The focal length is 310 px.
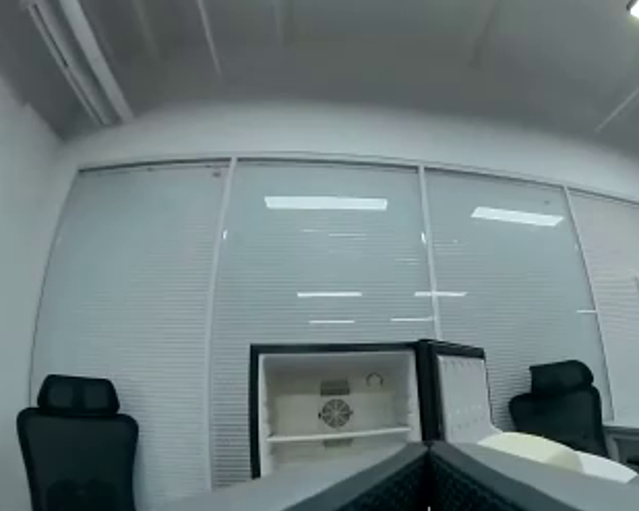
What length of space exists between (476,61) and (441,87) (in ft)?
2.040

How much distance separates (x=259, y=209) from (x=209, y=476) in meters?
1.279

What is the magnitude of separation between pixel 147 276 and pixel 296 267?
29.75 inches

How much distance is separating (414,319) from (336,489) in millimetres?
1440

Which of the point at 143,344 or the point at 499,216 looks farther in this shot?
the point at 499,216

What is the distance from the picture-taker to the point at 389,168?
1.826 meters

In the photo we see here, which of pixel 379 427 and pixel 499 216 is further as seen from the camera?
pixel 499 216

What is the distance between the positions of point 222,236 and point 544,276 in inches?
71.04

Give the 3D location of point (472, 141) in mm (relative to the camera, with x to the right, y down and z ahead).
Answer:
(992, -814, 1911)

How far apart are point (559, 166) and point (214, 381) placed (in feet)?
8.502

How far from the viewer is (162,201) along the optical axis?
1.781 metres

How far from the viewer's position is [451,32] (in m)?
2.174

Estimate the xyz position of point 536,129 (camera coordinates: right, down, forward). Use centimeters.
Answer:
(161.7, -107.0, 198.7)

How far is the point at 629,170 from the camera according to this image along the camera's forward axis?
73.09 inches

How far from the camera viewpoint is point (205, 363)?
1.391 m

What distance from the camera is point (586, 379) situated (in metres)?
1.041

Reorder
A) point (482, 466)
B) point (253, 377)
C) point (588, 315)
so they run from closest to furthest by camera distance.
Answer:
point (482, 466) → point (253, 377) → point (588, 315)

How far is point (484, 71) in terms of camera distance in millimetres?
2253

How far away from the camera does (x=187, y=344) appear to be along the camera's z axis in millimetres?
1433

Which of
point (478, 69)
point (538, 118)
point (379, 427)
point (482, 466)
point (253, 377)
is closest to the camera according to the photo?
point (482, 466)

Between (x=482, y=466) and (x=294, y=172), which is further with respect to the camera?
(x=294, y=172)

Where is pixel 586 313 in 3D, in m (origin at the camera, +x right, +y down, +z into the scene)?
(1.558, 0.321, 1.370)

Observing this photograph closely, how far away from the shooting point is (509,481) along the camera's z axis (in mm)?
58
